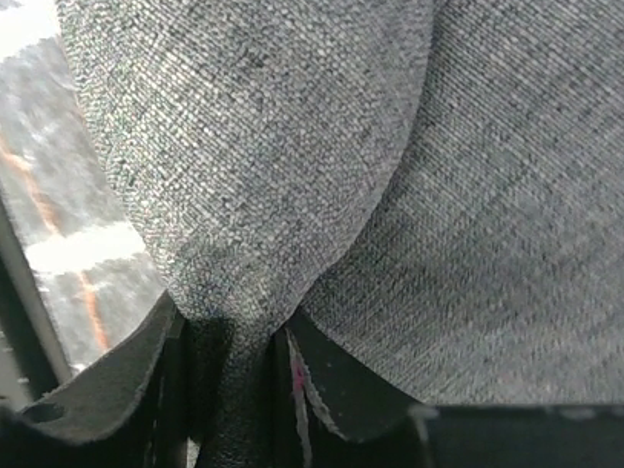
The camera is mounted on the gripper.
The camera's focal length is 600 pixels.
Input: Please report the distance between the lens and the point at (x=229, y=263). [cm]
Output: Around 10.4cm.
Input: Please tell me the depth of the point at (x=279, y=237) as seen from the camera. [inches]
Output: Roughly 4.0in.
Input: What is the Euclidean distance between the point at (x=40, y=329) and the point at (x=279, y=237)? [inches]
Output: About 4.9in apart.
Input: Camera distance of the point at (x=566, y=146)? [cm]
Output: Estimated at 11.8cm.
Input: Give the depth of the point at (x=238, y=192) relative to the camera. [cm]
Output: It's about 9.9cm away.
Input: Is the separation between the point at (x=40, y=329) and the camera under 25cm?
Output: yes
